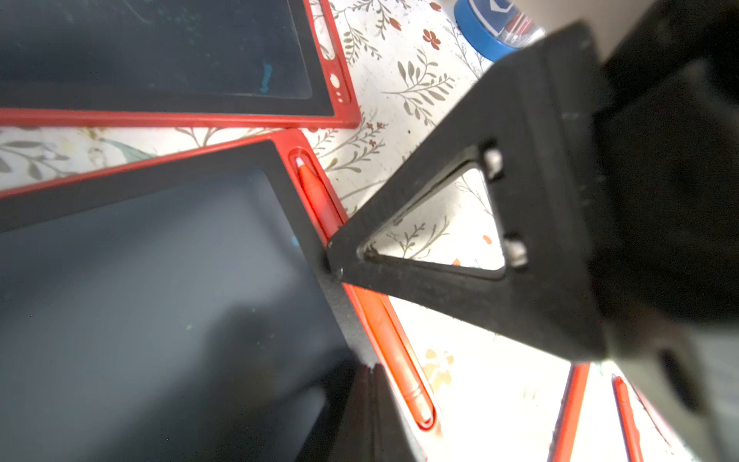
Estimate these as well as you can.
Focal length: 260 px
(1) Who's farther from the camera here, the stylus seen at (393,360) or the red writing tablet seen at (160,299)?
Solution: the stylus
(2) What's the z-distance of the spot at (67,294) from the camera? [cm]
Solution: 7.6 centimeters
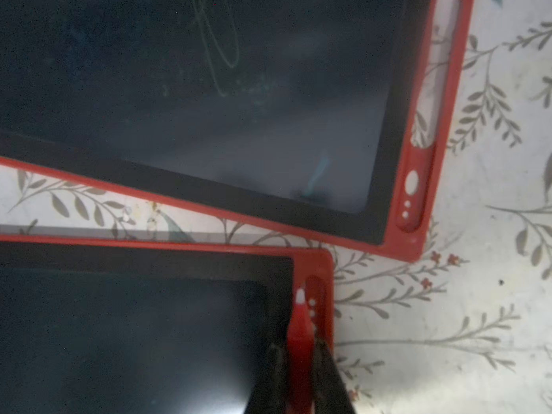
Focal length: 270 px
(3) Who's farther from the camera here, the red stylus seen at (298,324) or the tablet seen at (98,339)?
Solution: the tablet
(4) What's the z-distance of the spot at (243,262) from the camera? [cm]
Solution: 10.5 centimeters
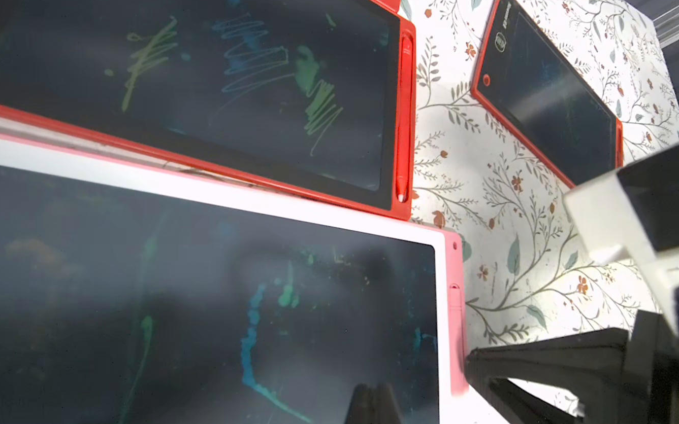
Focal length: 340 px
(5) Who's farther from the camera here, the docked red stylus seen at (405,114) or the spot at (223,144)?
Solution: the docked red stylus seen at (405,114)
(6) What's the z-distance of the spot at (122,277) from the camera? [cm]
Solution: 14.1 centimeters
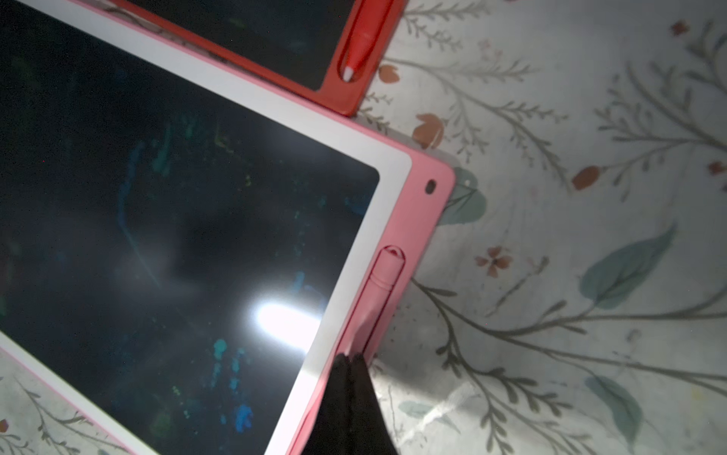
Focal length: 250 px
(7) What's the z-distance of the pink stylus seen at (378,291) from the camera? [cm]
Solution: 9.4 centimeters
